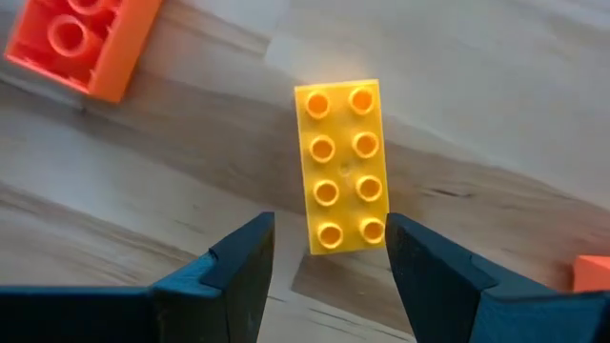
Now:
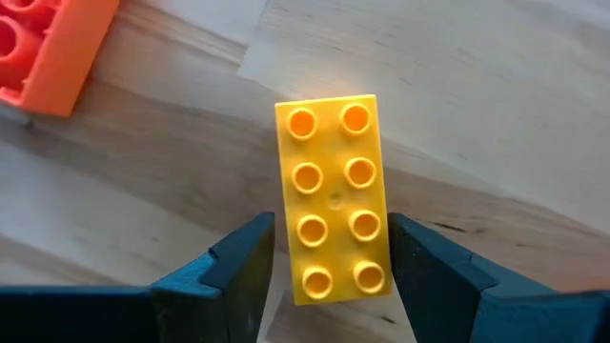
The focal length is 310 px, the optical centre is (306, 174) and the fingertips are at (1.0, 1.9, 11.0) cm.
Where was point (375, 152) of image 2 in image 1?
[377, 128]
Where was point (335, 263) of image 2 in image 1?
[344, 219]
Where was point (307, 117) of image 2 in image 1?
[322, 99]
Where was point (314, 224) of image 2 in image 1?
[327, 187]
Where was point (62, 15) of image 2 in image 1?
[122, 18]
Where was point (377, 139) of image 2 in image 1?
[379, 117]
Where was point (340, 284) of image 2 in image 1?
[349, 236]
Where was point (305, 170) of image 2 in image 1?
[320, 143]
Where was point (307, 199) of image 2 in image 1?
[322, 167]
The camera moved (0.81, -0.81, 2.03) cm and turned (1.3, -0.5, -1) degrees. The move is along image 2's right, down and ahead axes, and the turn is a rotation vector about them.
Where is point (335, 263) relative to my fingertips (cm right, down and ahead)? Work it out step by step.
In image 1: (344, 219)
Lens distortion: small
Without the rotation = (344, 219) rotated by (-1.3, 0.5, 1) degrees = (346, 227)
Shift in y = 227 − 263 = -36 px
Pixels from centre = 227 − 174 = 53 px
Depth = (focal length × move down − pixels from centre × move ahead) ÷ shift = (310 × (-0.81) − 53 × 2.03) ÷ (-36) = (-251.1 − 107.59) ÷ (-36) = -358.69 ÷ (-36) = 10.0 cm
Right of the camera = (x − centre x) × depth ÷ focal length = (335 − 306) × 10.0 ÷ 310 = 0.9 cm
Down from the camera = (y − centre y) × depth ÷ focal length = (263 − 174) × 10.0 ÷ 310 = 2.9 cm
From the fingertips = (right, down, depth) − fingertips = (0.9, 2.9, 10.0) − (1.0, 1.9, 11.0) = (-0.1, 1.0, -1.0) cm
Between the fingers? yes
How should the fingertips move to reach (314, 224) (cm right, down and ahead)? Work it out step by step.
In image 1: (327, 187)
Lens distortion: small
Without the rotation = (327, 187) rotated by (-1.3, 0.5, 1) degrees = (329, 194)
Shift in y = 194 − 224 = -30 px
Pixels from centre = 194 − 174 = 20 px
Depth = (focal length × move down − pixels from centre × move ahead) ÷ shift = (310 × (-0.81) − 20 × 2.03) ÷ (-30) = (-251.1 − 40.6) ÷ (-30) = -291.7 ÷ (-30) = 9.7 cm
Right of the camera = (x − centre x) × depth ÷ focal length = (314 − 306) × 9.7 ÷ 310 = 0.3 cm
Down from the camera = (y − centre y) × depth ÷ focal length = (224 − 174) × 9.7 ÷ 310 = 1.6 cm
From the fingertips = (right, down, depth) − fingertips = (0.3, 1.6, 9.7) − (1.0, 1.9, 11.0) = (-0.7, -0.3, -1.3) cm
Between the fingers? yes
